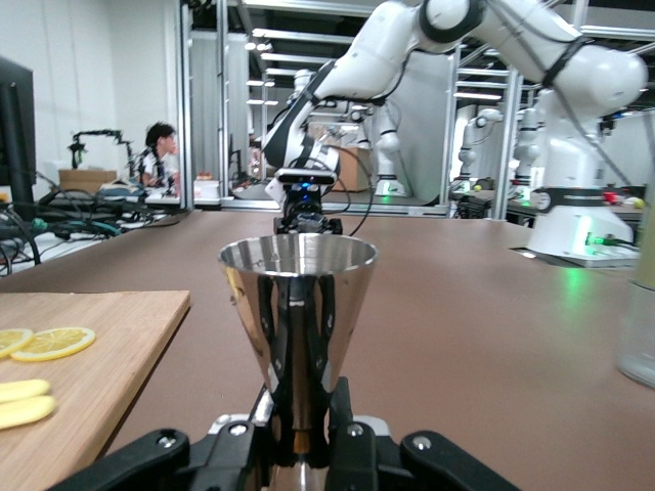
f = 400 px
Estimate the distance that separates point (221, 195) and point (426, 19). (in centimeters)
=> They're about 162 cm apart.
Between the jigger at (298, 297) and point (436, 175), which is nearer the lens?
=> The jigger at (298, 297) is in front.
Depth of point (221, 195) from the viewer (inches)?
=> 85 in.
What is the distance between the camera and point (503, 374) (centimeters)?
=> I'd say 35 cm.
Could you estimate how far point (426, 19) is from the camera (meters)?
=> I'd estimate 0.74 m.
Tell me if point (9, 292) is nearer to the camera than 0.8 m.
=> Yes.
